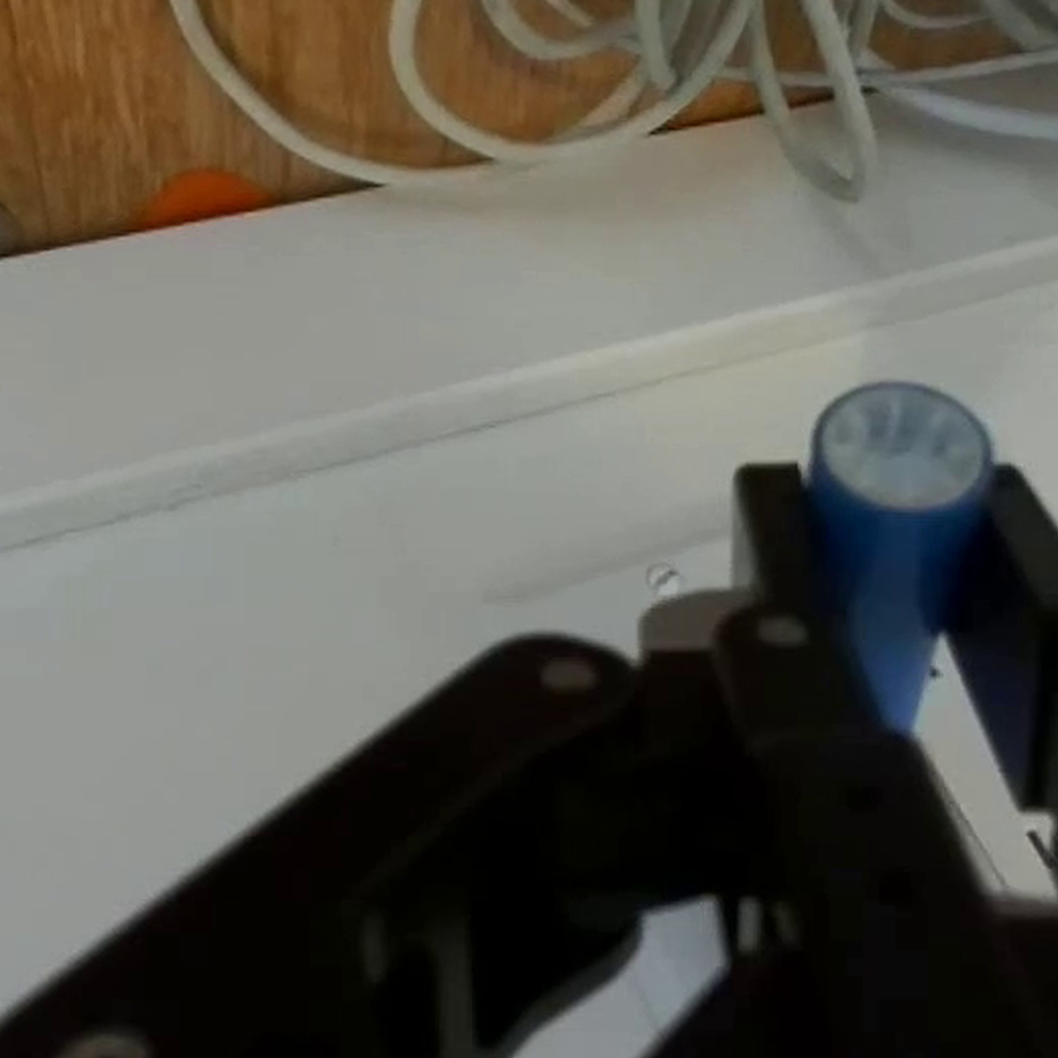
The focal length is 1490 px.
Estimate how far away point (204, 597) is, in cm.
26.7
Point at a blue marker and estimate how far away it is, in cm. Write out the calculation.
Location: (896, 440)
Endpoints: (818, 533), (958, 568)
Span in pixels = sqrt((958 - 818)^2 + (568 - 533)^2) = 144 px
Physical span ≈ 1.5 cm
Depth = focal length * physical span / span in pixels = 1490 * 1.5 / 144 = 15.5 cm
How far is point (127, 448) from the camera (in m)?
0.274
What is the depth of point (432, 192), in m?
0.325
